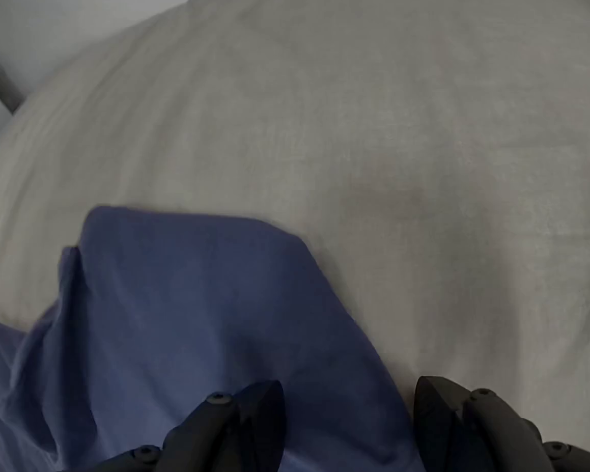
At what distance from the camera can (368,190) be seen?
0.128m

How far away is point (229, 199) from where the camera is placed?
145 mm

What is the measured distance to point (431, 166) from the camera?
0.412 ft

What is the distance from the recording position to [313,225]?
0.415 feet

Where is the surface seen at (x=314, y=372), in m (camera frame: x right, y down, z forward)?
(0.008, 0.071, 0.139)

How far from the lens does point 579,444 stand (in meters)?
0.054

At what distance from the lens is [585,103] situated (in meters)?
0.121

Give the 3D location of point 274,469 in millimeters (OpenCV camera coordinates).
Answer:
(-16, 110, 110)

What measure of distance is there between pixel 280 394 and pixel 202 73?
0.813 feet

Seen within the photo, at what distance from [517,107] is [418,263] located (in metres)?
0.128

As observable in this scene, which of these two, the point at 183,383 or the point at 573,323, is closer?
the point at 573,323

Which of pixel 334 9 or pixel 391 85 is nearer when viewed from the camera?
pixel 391 85

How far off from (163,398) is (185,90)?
9.06 inches

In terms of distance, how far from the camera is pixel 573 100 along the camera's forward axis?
124 millimetres

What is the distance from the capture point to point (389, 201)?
0.122 metres

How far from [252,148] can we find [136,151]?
0.330ft

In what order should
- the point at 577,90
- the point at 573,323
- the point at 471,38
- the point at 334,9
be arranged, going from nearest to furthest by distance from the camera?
the point at 573,323
the point at 577,90
the point at 471,38
the point at 334,9
